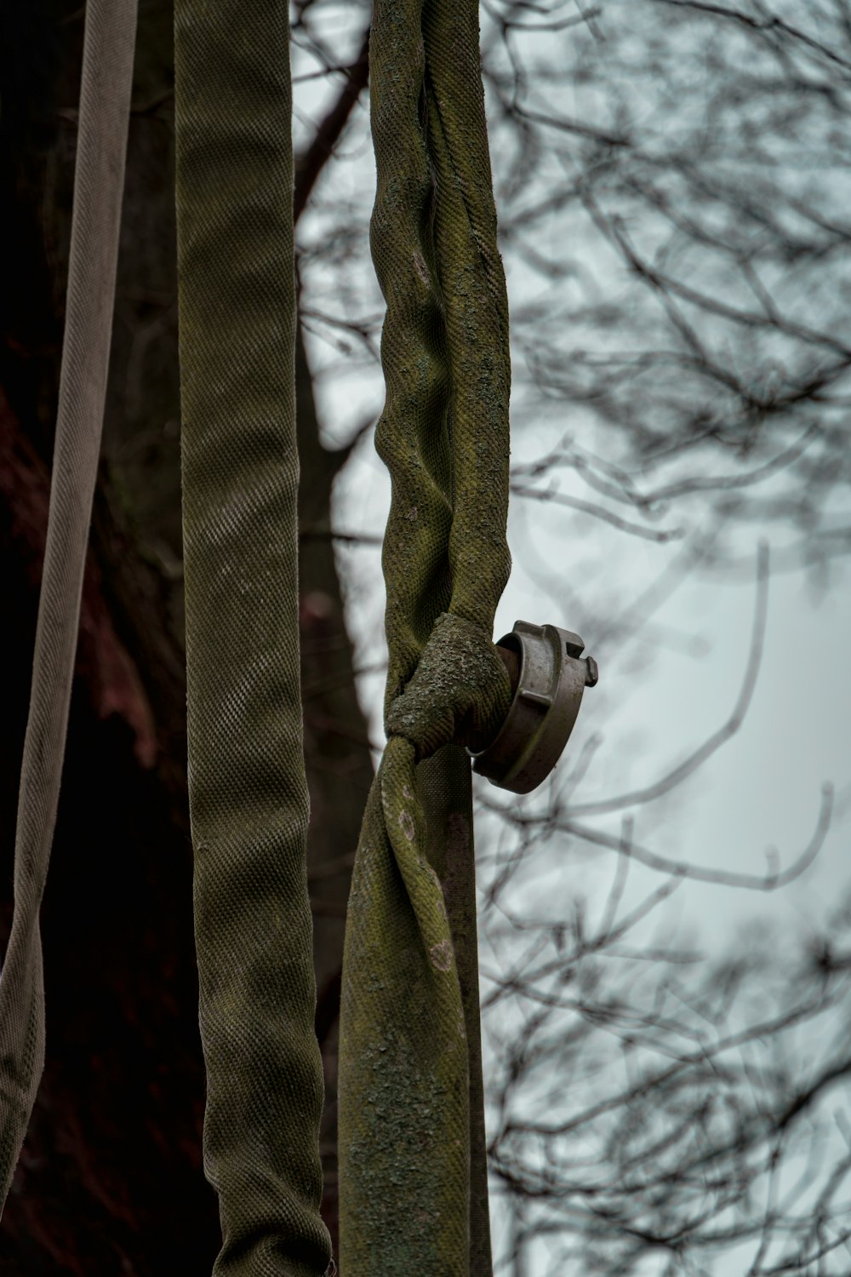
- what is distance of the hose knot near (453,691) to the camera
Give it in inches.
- ~50.0 inches
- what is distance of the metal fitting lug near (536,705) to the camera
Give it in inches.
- ~52.1 inches
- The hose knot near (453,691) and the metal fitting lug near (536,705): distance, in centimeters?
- ~7.1 centimeters
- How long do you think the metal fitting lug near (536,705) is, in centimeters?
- ~9.6 centimeters
